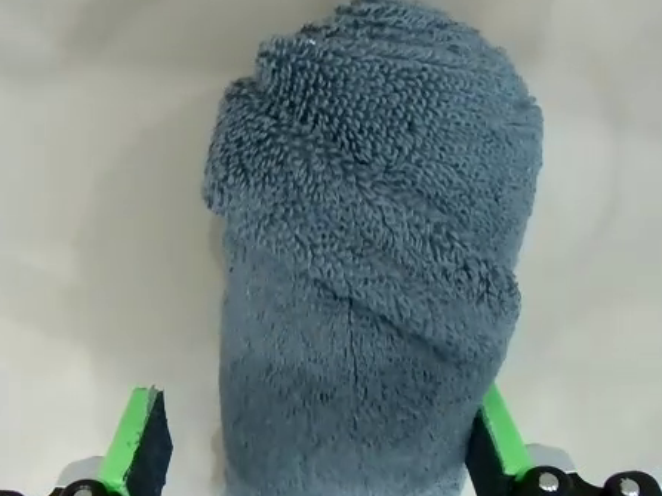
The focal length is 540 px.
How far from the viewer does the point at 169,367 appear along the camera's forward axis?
0.175 metres

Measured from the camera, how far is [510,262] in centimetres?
11.7

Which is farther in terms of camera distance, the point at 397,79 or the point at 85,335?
the point at 85,335

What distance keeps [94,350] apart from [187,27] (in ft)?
0.355

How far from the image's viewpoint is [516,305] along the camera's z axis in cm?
11.7

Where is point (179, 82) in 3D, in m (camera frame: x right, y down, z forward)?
(-0.042, -0.047, 0.142)

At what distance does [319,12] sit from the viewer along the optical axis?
0.473 ft

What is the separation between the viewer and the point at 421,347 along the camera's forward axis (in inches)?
4.34

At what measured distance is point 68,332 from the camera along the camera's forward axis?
6.37 inches

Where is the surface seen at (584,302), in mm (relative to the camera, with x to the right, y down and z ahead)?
(108, 23, 211)

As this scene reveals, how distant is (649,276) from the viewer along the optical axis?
0.216 metres

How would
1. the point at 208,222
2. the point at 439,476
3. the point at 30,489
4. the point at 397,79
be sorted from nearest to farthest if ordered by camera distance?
the point at 397,79
the point at 439,476
the point at 208,222
the point at 30,489

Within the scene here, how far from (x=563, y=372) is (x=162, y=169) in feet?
0.619

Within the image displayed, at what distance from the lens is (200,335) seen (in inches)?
6.83

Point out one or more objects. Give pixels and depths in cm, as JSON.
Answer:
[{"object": "table", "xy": [11, 255], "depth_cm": 14.8}, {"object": "dark grey towel", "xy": [373, 330], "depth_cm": 10.9}]

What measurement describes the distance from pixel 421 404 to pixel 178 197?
3.61 inches

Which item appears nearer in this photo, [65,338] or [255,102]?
[255,102]

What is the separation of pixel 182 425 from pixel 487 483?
0.118m
